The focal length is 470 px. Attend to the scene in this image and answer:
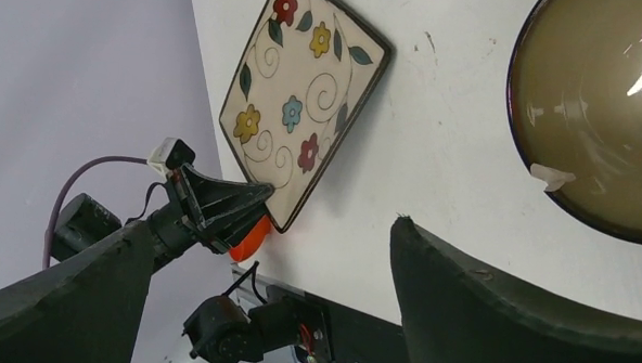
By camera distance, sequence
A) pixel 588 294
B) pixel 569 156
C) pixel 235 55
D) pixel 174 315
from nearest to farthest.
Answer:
pixel 569 156
pixel 588 294
pixel 235 55
pixel 174 315

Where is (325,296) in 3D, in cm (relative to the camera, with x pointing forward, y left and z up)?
(57.4, -0.4, -13.9)

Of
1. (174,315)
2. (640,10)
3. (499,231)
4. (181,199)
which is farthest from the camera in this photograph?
(174,315)

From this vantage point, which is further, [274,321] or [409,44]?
[274,321]

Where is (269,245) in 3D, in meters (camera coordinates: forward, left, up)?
(0.720, 0.081, -0.098)

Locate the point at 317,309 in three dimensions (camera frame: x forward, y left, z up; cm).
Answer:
(59.2, 0.6, -16.0)

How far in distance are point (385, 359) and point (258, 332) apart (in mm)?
198

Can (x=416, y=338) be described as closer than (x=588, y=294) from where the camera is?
Yes

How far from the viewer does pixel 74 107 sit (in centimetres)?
82.2

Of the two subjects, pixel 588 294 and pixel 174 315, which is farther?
pixel 174 315

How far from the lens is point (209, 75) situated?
0.855 meters

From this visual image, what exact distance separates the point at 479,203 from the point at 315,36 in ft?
0.772

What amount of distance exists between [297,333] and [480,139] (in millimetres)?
418

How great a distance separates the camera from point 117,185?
2.785ft

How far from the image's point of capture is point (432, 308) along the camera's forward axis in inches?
4.43

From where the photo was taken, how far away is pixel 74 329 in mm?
85

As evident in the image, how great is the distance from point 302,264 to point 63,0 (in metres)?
0.673

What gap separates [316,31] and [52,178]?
60.0 centimetres

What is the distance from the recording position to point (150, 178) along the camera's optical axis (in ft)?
2.884

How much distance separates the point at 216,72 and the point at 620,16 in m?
0.701

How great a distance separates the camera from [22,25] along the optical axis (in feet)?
2.586

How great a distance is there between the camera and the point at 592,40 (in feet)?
0.684

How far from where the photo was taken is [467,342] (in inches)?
3.66
